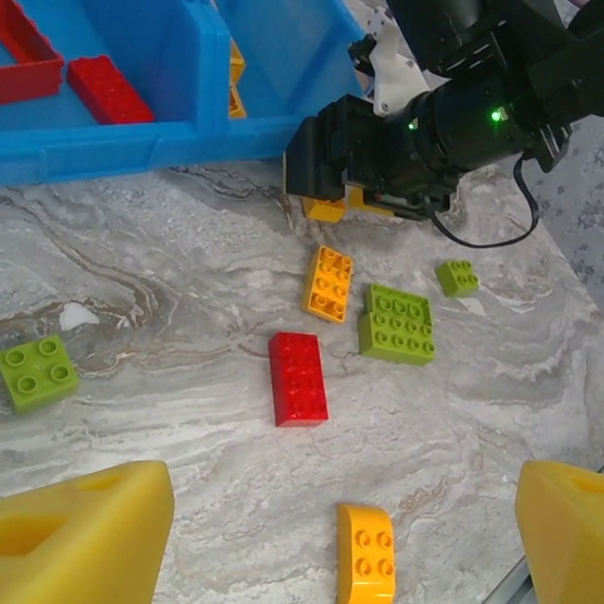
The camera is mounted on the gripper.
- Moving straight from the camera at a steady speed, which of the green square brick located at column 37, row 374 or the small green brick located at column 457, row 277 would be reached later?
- The small green brick
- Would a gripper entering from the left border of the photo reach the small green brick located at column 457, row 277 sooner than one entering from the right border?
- No
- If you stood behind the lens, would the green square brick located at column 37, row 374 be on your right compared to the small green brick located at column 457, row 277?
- No
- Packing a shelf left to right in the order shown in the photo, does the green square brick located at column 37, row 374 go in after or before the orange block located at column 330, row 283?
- Before
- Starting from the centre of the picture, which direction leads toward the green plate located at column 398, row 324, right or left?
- Right
